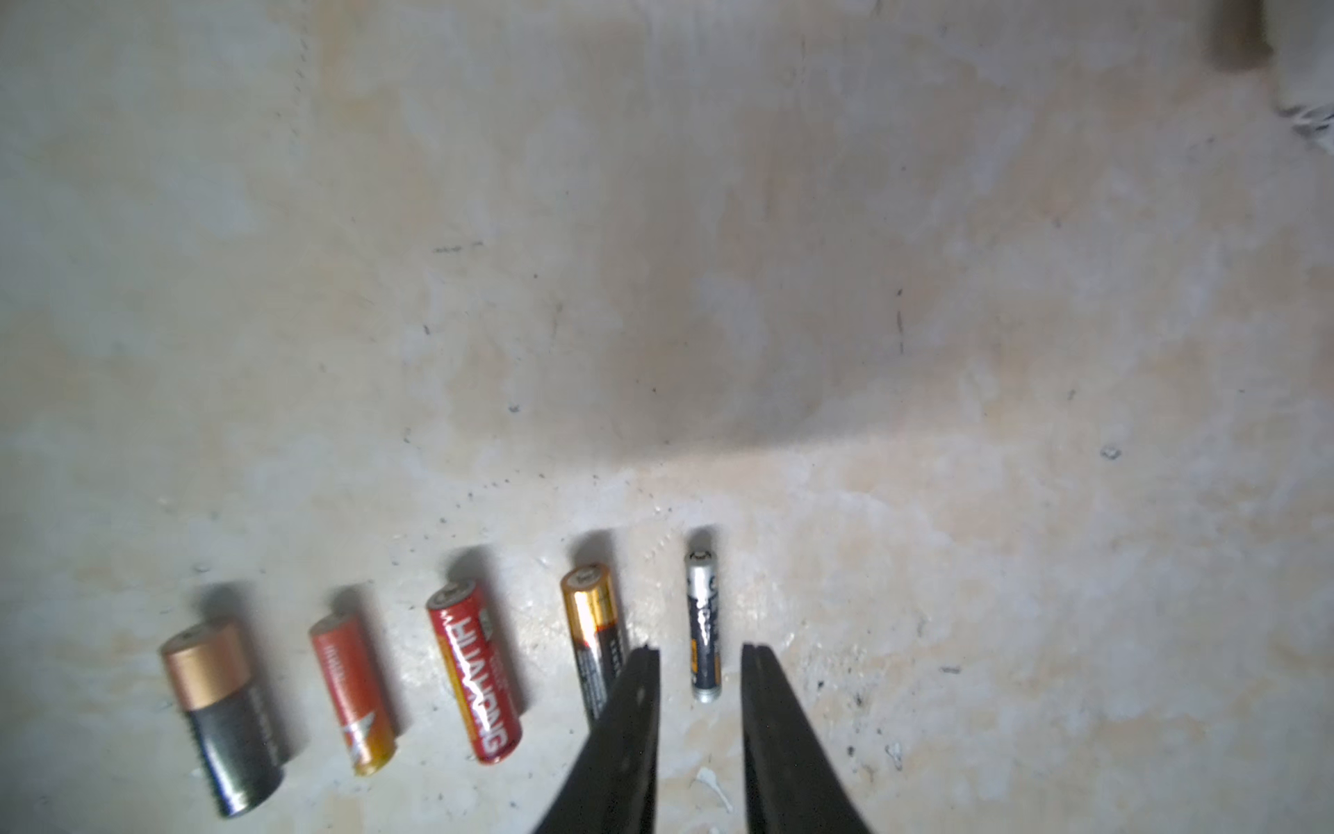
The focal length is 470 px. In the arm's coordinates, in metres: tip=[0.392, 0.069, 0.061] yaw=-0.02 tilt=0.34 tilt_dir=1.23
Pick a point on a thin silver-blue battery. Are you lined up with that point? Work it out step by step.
Thin silver-blue battery: at (702, 628)
Where the gripper would land: (678, 571)
Offset right in the image ≈ 0.006 m
Offset up in the image ≈ -0.015 m
Image right, in the arm's axes = (cos(yaw), sin(yaw)) = (cos(-0.02), sin(-0.02)) = (1.000, -0.020)
Image up, in the arm's axes = (-sin(yaw), cos(yaw)) = (0.020, 1.000)
Move = offset right × image right + offset up × image up = 0.006 × (1.000, -0.020) + (-0.015) × (0.020, 1.000) = (0.006, -0.015) m
New position = tip + move = (0.392, 0.069) + (0.006, -0.015) = (0.398, 0.054) m
Distance to move = √(0.006² + (-0.015)²) = 0.016 m
Lined up (within 0.02 m)? 0.016 < 0.02, so yes
